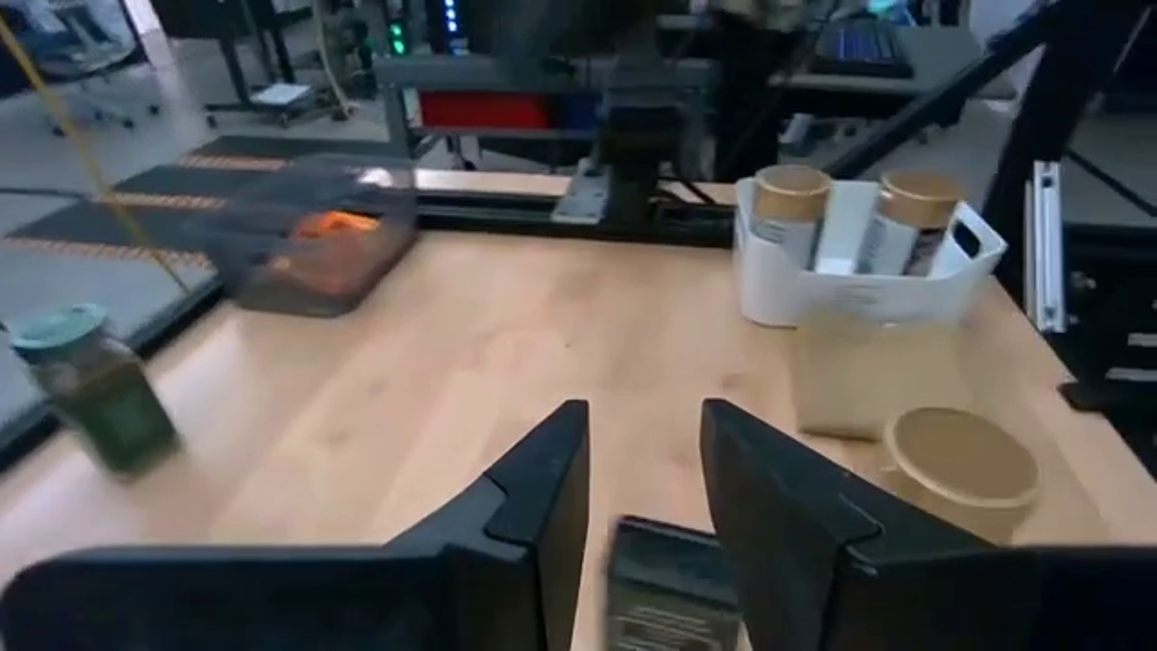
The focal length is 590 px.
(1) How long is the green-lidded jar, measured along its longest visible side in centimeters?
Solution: Roughly 11 cm.
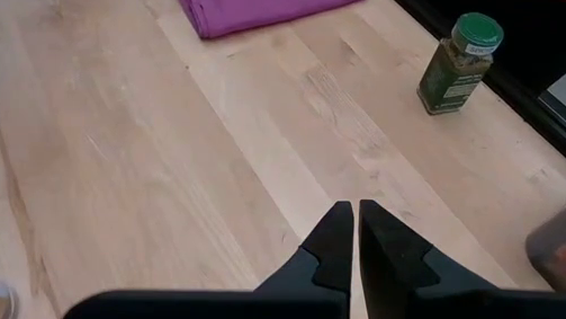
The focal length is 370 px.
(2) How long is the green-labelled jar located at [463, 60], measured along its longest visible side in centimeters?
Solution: Roughly 11 cm.
